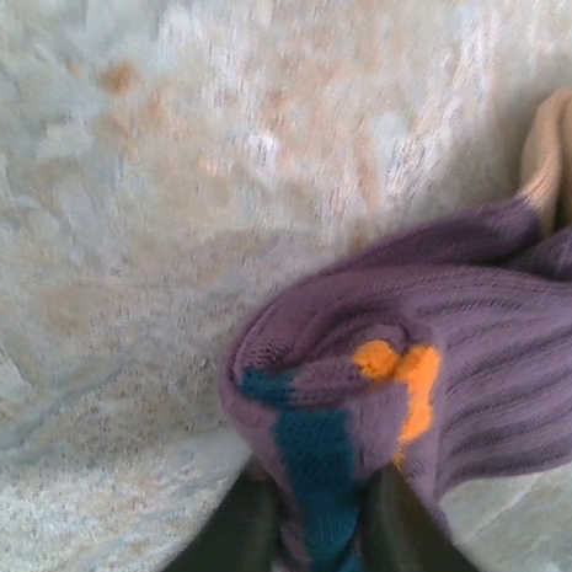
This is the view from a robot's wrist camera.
(1) If I wanted my jaws lined up with the sock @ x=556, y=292, how far would I slide sideways? Answer in a sentence.
Solution: The TCP must translate sideways to align with the sock, by 2.1 inches right.
(2) what's the forward distance to the sock from the fingertips along the tool axis
Answer in a sentence.
Solution: In the gripper's forward direction, the gap from the tips to the sock measures 1.1 inches.
